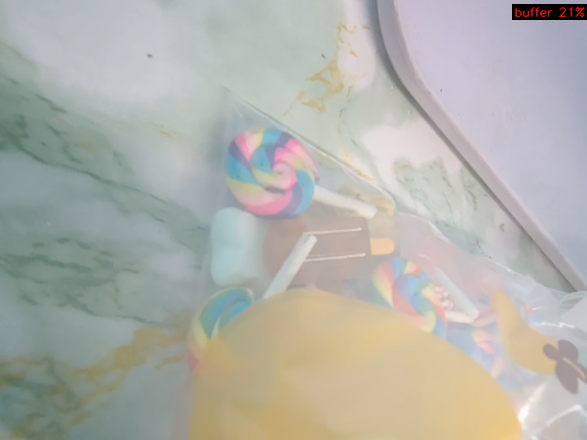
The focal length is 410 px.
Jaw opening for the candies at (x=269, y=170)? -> 2.7 cm.
